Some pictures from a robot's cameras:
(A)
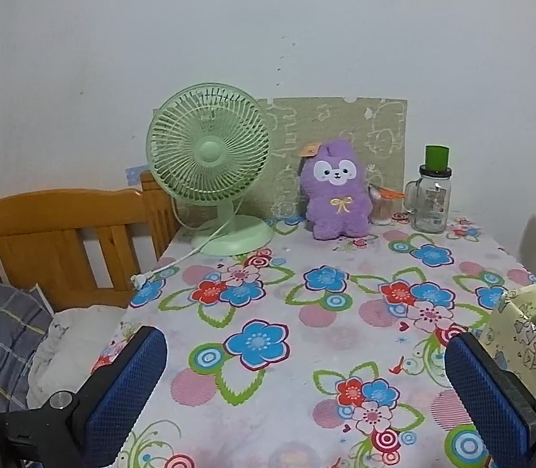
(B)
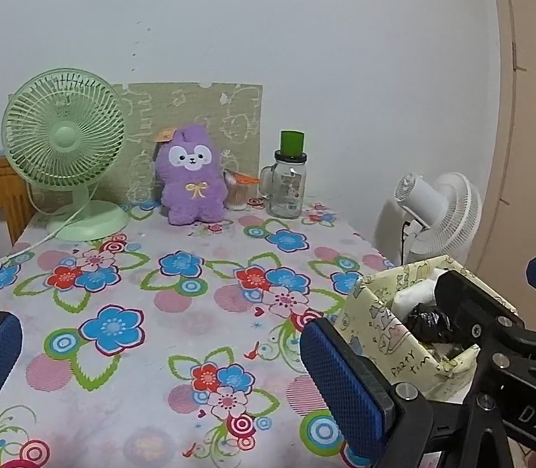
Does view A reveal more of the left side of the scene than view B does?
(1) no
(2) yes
2

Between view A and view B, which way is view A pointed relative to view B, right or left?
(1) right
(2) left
2

